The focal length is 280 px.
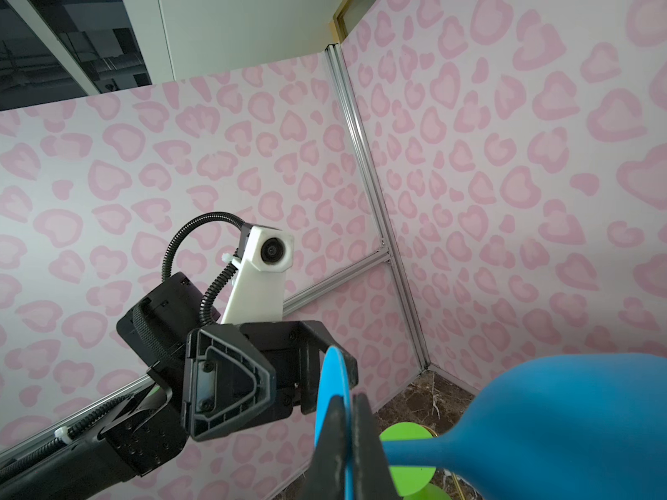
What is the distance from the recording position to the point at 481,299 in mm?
651

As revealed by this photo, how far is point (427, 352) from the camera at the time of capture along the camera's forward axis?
36.63 inches

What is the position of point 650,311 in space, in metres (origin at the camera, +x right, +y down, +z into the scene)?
(0.462, 0.084, 0.384)

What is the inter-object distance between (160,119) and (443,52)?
0.604 meters

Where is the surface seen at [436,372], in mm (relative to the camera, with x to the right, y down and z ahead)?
(336, 372, 889)

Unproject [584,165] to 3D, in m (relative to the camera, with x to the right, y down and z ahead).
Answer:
(0.372, -0.118, 0.397)

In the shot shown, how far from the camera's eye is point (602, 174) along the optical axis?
383 millimetres

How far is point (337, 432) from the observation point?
0.074 m

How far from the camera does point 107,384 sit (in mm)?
619

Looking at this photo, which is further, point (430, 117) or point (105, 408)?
point (430, 117)

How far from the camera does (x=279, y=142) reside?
0.739 meters

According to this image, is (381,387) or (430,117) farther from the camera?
(381,387)

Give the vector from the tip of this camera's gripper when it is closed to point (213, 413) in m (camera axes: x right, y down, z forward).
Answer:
(-0.078, 0.045, 0.084)

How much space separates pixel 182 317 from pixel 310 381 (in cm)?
13.3

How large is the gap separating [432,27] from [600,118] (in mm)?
332

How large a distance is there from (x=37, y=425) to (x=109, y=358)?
15.6cm

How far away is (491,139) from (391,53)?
0.301m

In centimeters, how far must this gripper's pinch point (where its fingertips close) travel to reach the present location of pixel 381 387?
90.6

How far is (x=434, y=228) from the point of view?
2.308ft

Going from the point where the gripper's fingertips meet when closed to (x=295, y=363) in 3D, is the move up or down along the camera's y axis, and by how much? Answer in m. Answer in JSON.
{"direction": "down", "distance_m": 0.038}

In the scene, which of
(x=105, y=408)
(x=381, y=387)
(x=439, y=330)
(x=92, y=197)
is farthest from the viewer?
(x=381, y=387)

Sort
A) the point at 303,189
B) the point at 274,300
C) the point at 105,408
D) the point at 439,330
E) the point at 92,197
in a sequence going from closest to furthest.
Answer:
the point at 274,300 < the point at 105,408 < the point at 92,197 < the point at 303,189 < the point at 439,330

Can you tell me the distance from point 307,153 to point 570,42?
0.563 meters

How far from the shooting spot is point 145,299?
252 mm

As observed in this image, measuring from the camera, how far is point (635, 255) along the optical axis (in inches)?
14.93

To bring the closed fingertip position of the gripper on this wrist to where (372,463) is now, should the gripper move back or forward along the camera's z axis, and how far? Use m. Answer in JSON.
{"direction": "back", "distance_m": 0.030}
